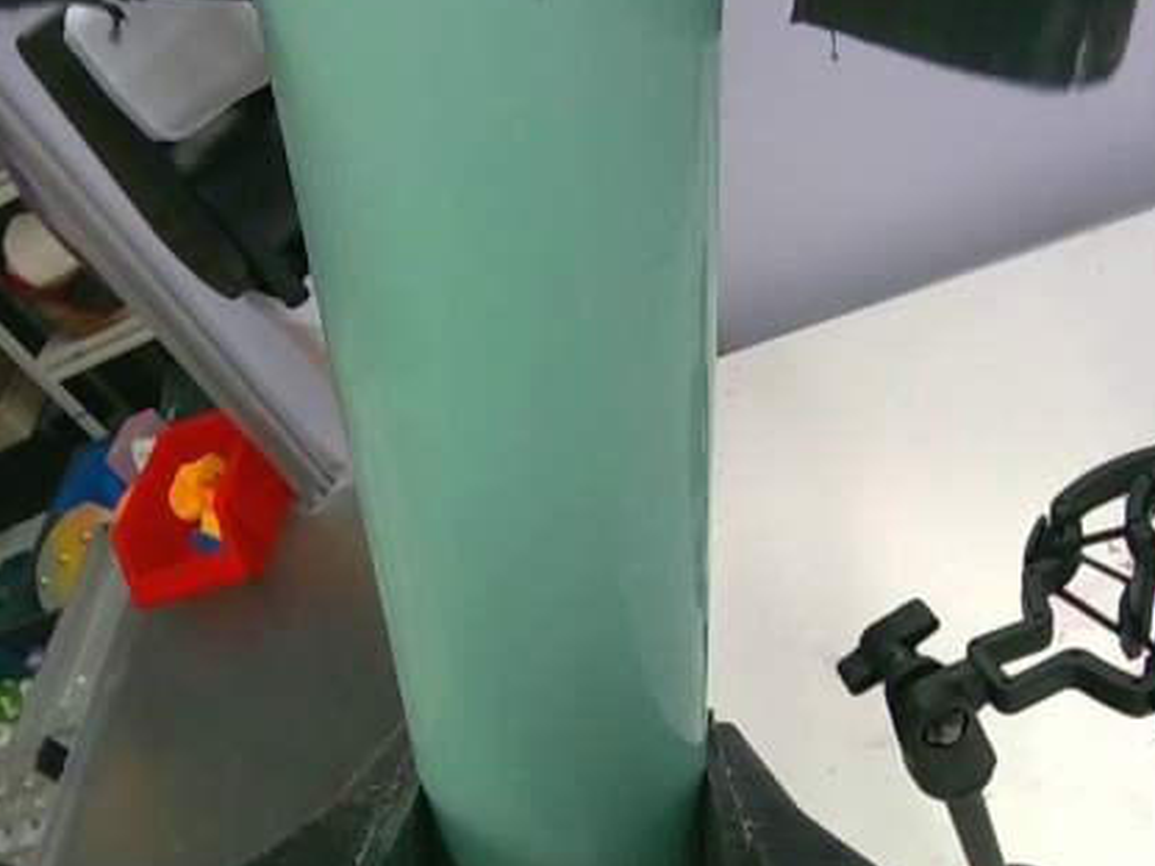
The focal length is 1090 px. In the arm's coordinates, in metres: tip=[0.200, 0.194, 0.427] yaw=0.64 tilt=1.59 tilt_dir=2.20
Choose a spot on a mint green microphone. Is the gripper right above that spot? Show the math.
Mint green microphone: at (498, 87)
Where the gripper would land: (582, 735)
Offset right in the image ≈ 0.034 m, after correcting for the viewing angle (in raw pixels, the point is left of the landing spot)
Offset up in the image ≈ -0.014 m, after correcting for the viewing angle (in raw pixels, the point is above the landing spot)
Image right, in the arm's axes = (cos(yaw), sin(yaw)) = (cos(0.64), sin(0.64)) = (0.802, 0.597)
Image up, in the arm's axes = (-sin(yaw), cos(yaw)) = (-0.597, 0.802)
Move = offset right · image right + offset up · image up = 0.034 · (0.802, 0.597) + (-0.014) · (-0.597, 0.802) = (0.036, 0.009) m
Goal = tip + move = (0.200, 0.194) + (0.036, 0.009) = (0.236, 0.203) m
Distance to move = √(0.036² + 0.009²) = 0.037 m
Lined up (within 0.02 m)? 0.037 ≥ 0.02, so no
